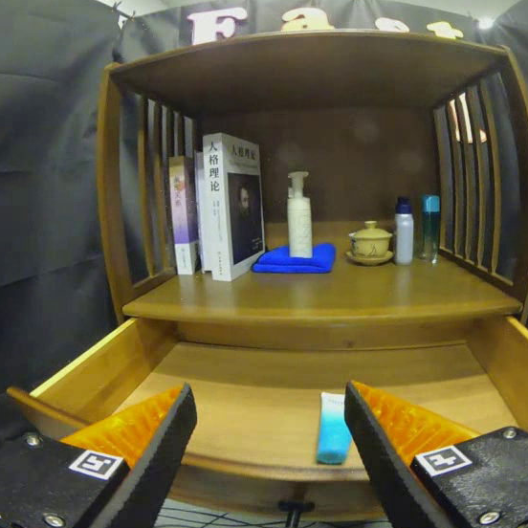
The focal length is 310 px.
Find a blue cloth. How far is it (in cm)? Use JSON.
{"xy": [276, 261], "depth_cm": 54.6}
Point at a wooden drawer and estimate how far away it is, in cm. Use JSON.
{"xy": [489, 379], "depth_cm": 31.0}
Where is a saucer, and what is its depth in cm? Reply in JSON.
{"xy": [357, 259], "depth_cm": 54.8}
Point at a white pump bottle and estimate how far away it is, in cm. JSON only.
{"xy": [297, 204], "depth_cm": 56.2}
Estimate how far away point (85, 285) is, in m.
0.931
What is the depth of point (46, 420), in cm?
17.1
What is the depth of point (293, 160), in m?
0.645
